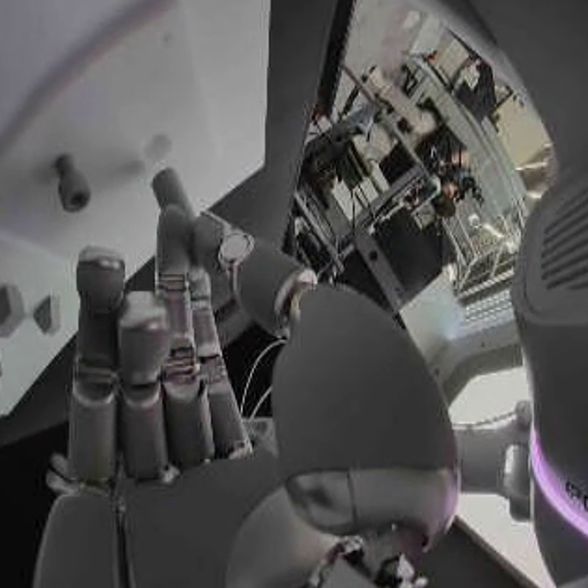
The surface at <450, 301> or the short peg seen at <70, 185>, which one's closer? The short peg seen at <70, 185>
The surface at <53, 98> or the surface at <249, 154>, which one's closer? The surface at <53, 98>
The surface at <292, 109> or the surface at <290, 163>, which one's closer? The surface at <292, 109>
